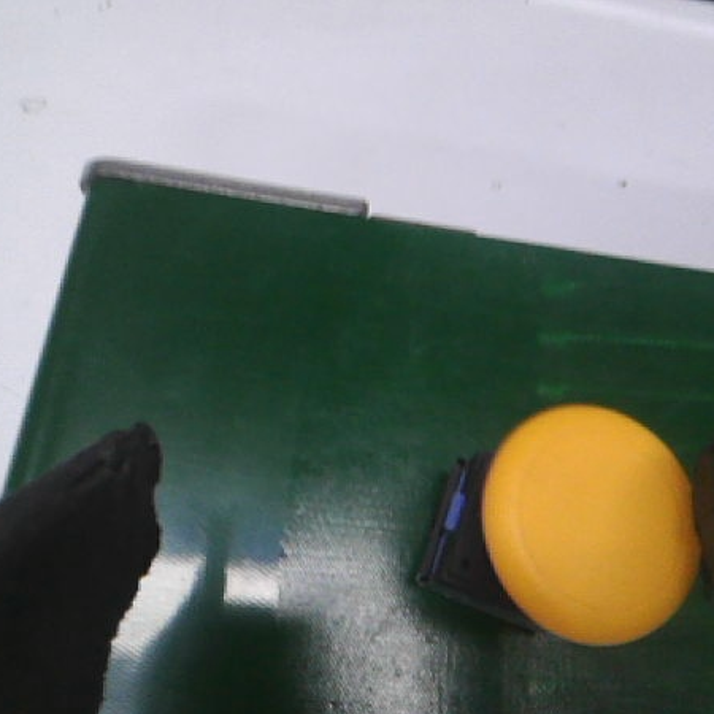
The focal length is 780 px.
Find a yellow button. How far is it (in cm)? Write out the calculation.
Location: (592, 521)
Edge pixels: (591, 405), (591, 644)
Apparent size = 644 - 405 = 239 px
Actual size ≈ 3.6 cm
Depth = focal length · actual size / apparent size = 780 · 3.6 / 239 = 11.7 cm
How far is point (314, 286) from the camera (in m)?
0.216
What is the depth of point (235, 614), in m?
0.184
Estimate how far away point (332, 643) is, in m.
0.185
